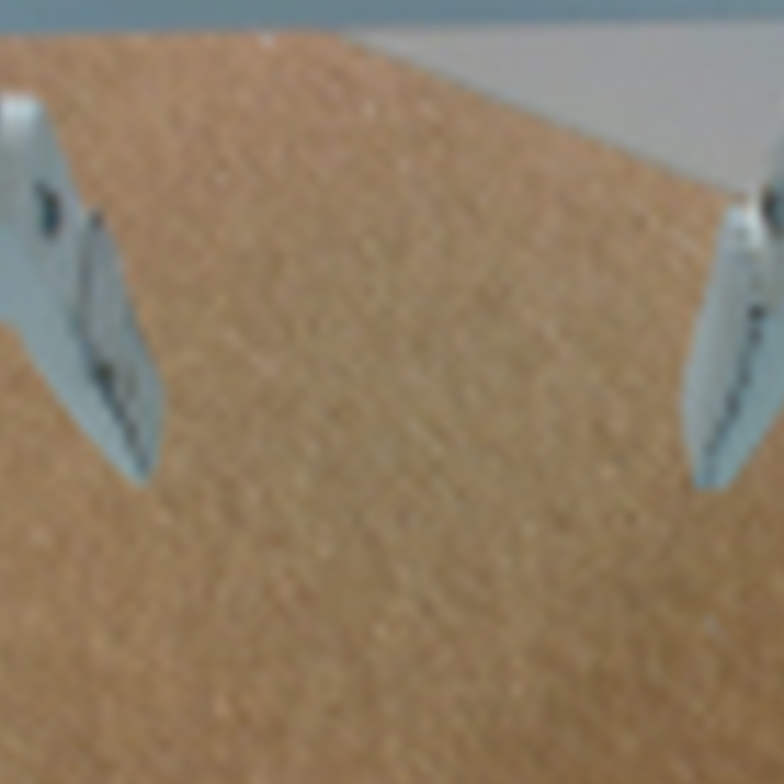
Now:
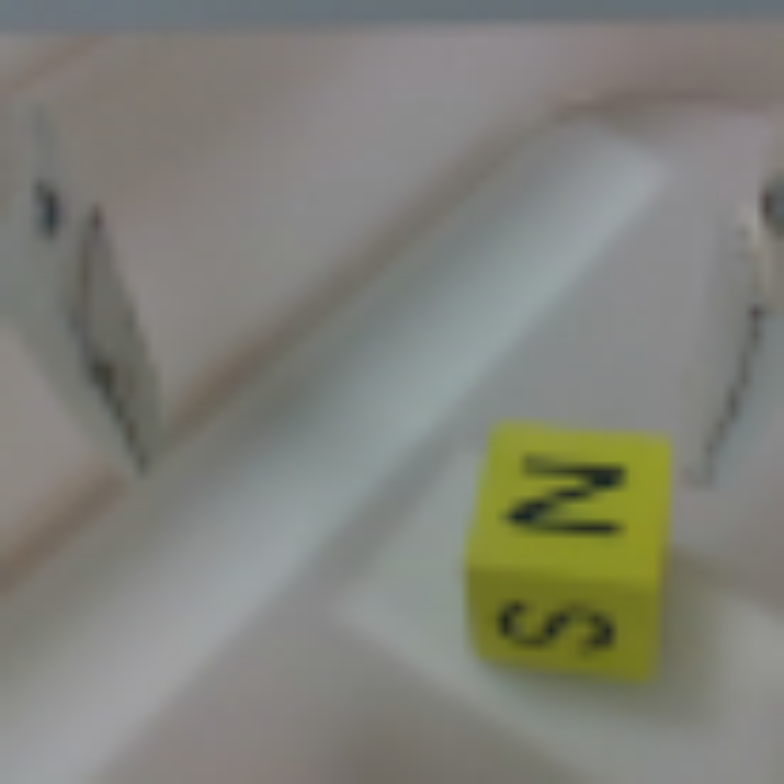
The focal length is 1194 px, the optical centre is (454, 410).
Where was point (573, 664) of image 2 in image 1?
out of view
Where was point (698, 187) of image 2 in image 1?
out of view
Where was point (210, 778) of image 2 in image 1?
out of view
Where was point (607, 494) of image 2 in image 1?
out of view
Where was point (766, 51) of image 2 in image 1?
out of view
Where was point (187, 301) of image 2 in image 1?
out of view
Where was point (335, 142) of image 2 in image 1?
out of view
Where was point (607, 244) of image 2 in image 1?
out of view
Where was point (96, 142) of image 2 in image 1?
out of view
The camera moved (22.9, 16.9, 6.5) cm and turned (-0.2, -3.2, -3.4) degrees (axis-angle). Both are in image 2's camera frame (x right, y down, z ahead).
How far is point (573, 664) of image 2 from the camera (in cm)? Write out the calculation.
Same point in image 1: out of view, so can't triangulate
Depth by eye ≈ 22.7 cm
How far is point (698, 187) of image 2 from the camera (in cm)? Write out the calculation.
Same point in image 1: out of view, so can't triangulate
Depth by eye ≈ 31.5 cm
